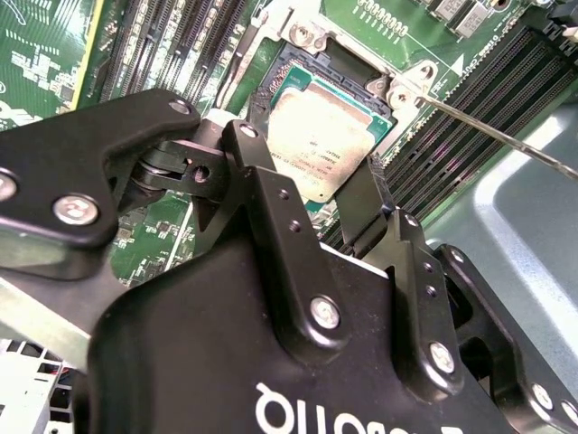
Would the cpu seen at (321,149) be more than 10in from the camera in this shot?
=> no
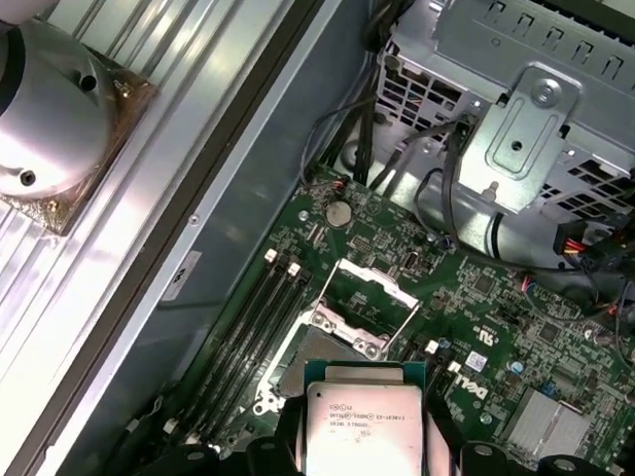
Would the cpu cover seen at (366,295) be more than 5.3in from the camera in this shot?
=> yes
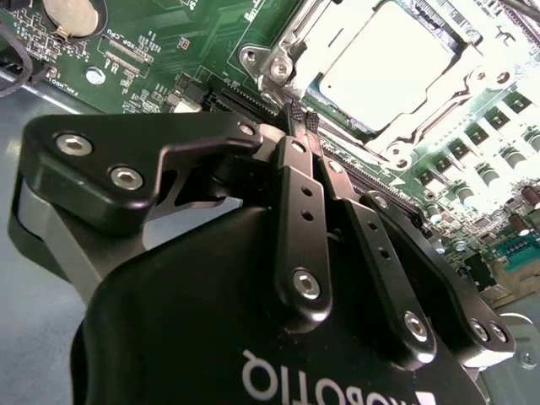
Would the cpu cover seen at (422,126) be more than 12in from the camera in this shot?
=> no
